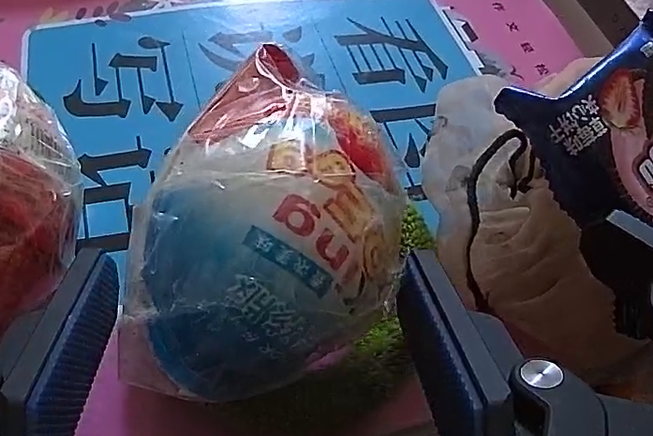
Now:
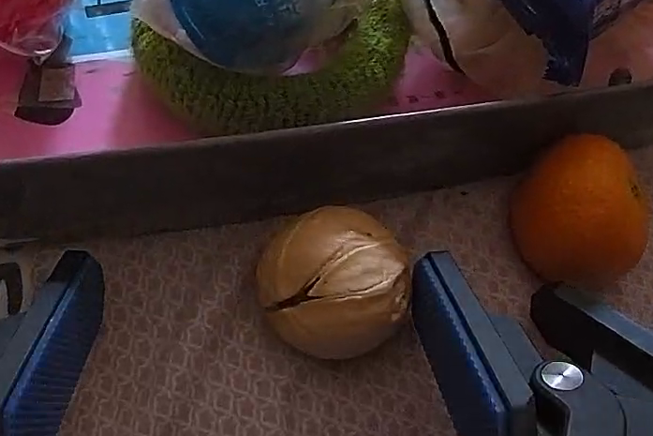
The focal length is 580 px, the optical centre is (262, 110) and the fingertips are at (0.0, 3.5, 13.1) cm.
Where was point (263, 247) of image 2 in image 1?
out of view
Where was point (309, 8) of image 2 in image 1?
[325, 334]
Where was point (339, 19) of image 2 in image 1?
[362, 324]
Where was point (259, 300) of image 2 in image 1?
out of view
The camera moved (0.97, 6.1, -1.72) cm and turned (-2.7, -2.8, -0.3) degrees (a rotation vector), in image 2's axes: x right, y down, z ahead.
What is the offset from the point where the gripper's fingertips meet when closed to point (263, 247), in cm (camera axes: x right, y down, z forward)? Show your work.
Same point in image 1: out of view, so can't triangulate
Depth ~ 13.2 cm
Right of the camera = (x - centre x) * depth / focal length = (263 - 262) * 13.2 / 580 = 0.0 cm
Down from the camera = (y - centre y) * depth / focal length = (247 - 110) * 13.2 / 580 = 3.1 cm
Offset = (right, down, depth) - fingertips = (0.0, 3.1, 13.2) - (0.0, 3.5, 13.1) = (0.0, -0.4, 0.1) cm
Between the fingers? yes
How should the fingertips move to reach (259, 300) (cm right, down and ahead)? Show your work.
Same point in image 1: out of view, so can't triangulate
Depth ~ 11.2 cm
Right of the camera = (x - centre x) * depth / focal length = (259 - 262) * 11.2 / 580 = -0.1 cm
Down from the camera = (y - centre y) * depth / focal length = (300 - 110) * 11.2 / 580 = 3.7 cm
Offset = (right, down, depth) - fingertips = (-0.1, 3.7, 11.2) - (0.0, 3.5, 13.1) = (-0.1, 0.2, -1.9) cm
Between the fingers? yes
